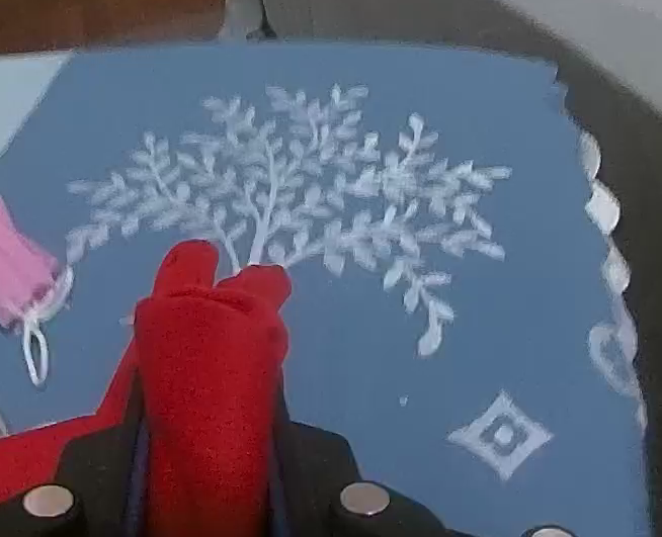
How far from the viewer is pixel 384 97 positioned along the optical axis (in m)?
0.343

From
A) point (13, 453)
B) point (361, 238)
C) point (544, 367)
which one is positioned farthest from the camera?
point (361, 238)

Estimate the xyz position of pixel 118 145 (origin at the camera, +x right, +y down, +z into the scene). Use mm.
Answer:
(-114, -67, 319)

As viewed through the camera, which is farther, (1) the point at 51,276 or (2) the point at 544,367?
(1) the point at 51,276

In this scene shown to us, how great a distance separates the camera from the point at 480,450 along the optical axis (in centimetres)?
19.1

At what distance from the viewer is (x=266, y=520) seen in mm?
91

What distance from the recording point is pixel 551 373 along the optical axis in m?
0.211

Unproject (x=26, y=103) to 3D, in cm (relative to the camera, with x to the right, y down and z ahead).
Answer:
(-19.6, -10.7, 36.0)

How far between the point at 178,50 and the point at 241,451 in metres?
0.362

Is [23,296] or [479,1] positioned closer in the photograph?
[23,296]

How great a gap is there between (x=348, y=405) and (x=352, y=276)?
0.060m

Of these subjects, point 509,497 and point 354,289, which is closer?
point 509,497

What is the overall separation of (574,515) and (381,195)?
0.163 metres

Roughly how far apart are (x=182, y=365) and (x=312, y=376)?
119mm

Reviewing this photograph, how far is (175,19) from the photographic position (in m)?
1.818

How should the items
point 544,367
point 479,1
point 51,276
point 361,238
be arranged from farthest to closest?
point 479,1 > point 361,238 > point 51,276 > point 544,367

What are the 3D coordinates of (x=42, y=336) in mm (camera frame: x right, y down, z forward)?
(-109, 27, 218)

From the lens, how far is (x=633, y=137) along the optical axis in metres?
0.507

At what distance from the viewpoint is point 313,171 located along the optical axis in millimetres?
295

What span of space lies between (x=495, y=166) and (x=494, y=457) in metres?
0.155

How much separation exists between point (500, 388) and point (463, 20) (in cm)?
62.7

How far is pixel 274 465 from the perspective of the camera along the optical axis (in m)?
0.092

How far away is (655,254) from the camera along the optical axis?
1.680ft
